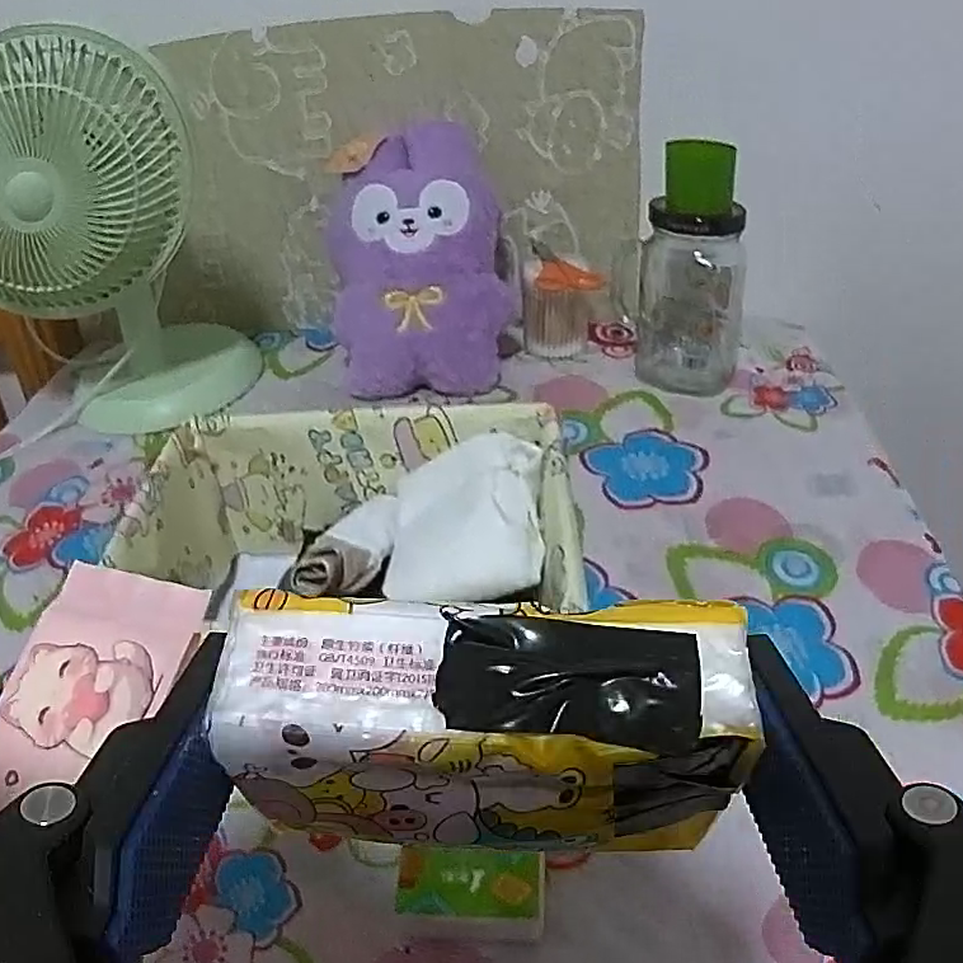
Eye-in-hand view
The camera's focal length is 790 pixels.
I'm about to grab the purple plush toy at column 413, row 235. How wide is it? 4.9 in
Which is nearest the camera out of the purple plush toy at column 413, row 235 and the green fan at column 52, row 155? the green fan
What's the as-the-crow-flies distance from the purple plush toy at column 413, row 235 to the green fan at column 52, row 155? 10.7 in
